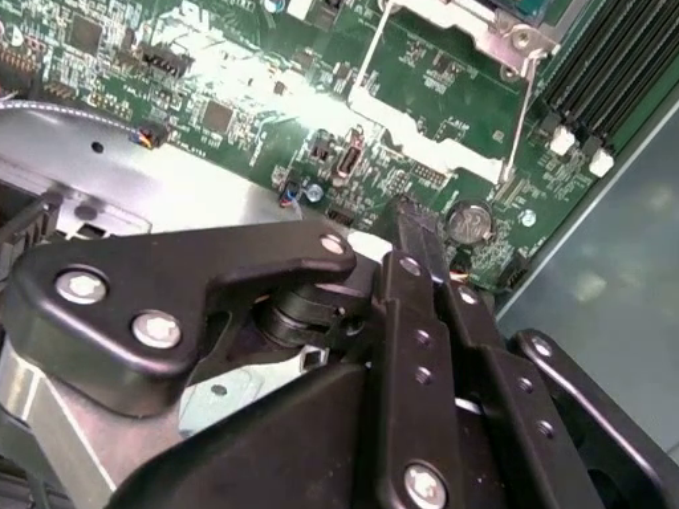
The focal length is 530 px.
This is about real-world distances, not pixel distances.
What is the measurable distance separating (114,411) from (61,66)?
0.649 feet

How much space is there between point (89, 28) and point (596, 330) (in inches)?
9.15

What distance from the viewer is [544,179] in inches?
9.23

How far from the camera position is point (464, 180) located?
9.33 inches

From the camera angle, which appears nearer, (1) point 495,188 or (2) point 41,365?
(2) point 41,365

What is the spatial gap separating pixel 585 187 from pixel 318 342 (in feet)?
0.572

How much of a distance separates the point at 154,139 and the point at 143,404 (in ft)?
0.566

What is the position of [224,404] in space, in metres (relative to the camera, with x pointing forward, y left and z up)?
(0.206, 0.045, -0.059)

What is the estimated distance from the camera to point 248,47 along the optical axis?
0.212m

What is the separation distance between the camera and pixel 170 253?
89mm

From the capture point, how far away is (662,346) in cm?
16.7

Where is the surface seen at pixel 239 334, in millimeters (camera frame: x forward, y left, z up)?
(109, 21, -17)

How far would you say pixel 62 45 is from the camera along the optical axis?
0.711ft

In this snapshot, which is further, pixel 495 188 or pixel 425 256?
pixel 495 188

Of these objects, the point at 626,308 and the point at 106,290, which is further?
the point at 626,308

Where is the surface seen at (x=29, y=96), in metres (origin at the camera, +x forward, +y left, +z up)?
(0.224, 0.129, 0.066)

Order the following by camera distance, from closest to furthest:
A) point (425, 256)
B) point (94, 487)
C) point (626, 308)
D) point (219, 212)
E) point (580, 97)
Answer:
point (94, 487) < point (425, 256) < point (626, 308) < point (580, 97) < point (219, 212)

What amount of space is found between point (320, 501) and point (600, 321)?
0.562ft

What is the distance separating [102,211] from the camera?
0.273 metres

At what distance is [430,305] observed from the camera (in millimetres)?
114

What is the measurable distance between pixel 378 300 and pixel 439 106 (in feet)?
0.447

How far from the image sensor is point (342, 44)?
8.24 inches

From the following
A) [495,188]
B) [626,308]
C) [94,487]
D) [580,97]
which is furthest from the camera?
[495,188]
